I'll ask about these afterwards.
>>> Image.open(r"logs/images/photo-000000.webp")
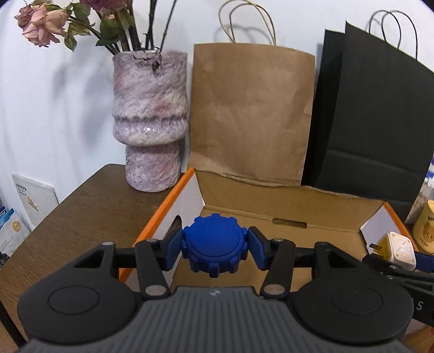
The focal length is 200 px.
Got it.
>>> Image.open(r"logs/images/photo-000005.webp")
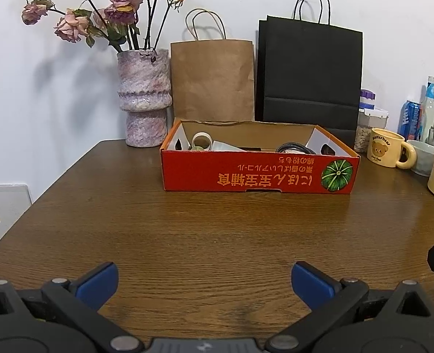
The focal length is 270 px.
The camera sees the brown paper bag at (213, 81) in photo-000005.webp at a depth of 64.5 centimeters.
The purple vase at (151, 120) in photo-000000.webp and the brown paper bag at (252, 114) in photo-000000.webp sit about 15.6 centimeters from each other.
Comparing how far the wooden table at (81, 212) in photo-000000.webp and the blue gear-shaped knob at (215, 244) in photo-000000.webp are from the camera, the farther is the wooden table.
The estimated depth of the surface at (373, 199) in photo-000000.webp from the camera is 25.6 centimeters.
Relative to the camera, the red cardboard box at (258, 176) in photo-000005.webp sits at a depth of 42.5 centimeters.
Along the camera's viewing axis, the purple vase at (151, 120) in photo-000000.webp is 28.0 centimeters out.
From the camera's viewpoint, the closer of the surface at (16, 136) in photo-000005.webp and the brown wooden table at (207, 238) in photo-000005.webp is the brown wooden table at (207, 238) in photo-000005.webp.
